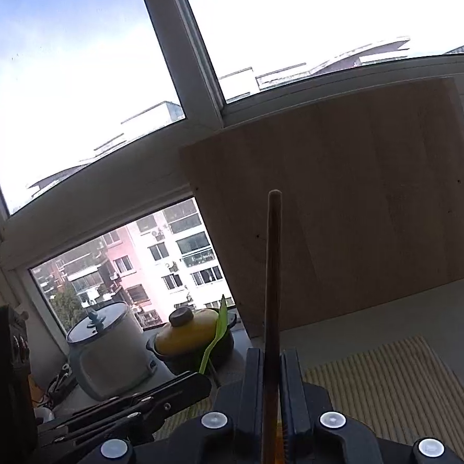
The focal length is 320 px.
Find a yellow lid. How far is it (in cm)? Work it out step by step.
Pixel: (191, 329)
Opposite edges: (183, 353), (189, 307)
Span in the image = √((189 - 183)² + (353 - 307)²) = 46 px
True span ≈ 8.9 cm
Distance = focal length × true span / span in the image = 320 × 8.9 / 46 = 61.9 cm
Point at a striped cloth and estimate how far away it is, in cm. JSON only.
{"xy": [397, 389], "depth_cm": 40.8}
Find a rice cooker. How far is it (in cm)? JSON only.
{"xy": [110, 360], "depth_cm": 58.7}
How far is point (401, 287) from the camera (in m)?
0.610
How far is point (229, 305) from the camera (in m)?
0.782
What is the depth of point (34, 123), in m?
0.575
